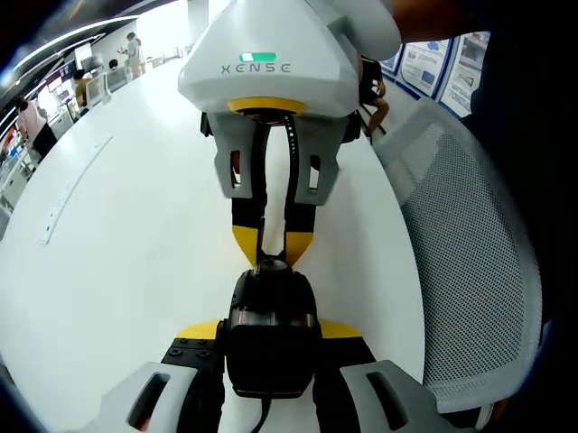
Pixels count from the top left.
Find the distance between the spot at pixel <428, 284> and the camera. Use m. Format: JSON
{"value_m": 0.195}
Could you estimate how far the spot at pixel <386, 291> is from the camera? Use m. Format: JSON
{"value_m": 0.172}
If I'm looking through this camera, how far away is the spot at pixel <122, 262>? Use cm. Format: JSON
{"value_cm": 16.9}
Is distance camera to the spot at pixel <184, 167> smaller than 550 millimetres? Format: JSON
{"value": true}
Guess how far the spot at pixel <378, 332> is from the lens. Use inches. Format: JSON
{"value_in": 5.9}
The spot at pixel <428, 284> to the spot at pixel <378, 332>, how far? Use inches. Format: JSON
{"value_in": 4.6}
